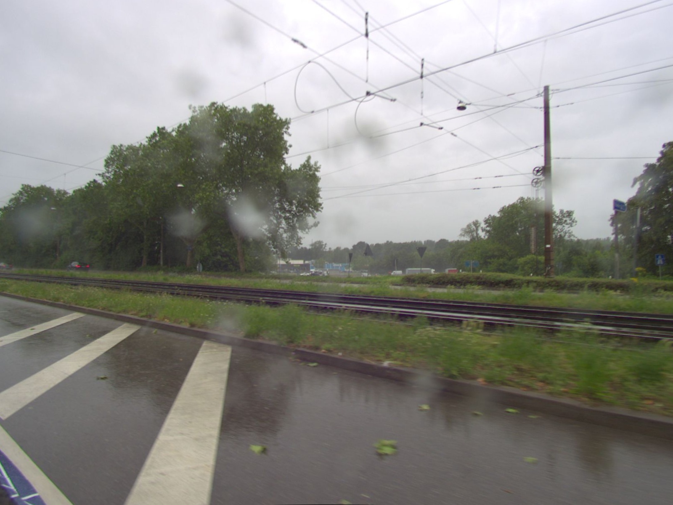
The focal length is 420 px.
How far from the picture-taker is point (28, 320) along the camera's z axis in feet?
34.3

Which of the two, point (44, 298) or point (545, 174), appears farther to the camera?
point (545, 174)

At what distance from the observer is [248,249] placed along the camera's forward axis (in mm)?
52750

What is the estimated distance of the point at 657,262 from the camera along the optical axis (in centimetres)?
3309

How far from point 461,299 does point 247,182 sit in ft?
106

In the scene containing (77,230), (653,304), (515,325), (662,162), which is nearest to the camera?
(515,325)

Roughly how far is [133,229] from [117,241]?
4.16 metres

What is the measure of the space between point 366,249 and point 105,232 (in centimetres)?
4332

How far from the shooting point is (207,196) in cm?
3826

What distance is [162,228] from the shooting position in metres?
59.2

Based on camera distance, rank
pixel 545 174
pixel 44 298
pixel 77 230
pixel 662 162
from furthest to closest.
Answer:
pixel 77 230 → pixel 662 162 → pixel 545 174 → pixel 44 298

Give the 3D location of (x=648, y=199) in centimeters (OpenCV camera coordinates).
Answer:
(2752, -456, 3758)

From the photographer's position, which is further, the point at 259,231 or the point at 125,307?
the point at 259,231

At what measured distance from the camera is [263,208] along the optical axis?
50.8 m

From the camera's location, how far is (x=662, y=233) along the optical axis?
32.5 m

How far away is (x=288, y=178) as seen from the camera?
42768 mm

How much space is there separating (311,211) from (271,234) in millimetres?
8816

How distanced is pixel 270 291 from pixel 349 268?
30152mm

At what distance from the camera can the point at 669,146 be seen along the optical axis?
108 ft

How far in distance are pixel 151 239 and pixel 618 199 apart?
5558cm

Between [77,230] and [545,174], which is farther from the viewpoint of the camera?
[77,230]

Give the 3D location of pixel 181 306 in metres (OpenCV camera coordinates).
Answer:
(-3.53, 1.19, 9.47)

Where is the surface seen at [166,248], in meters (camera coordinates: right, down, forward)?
(-27.54, -0.56, 67.29)
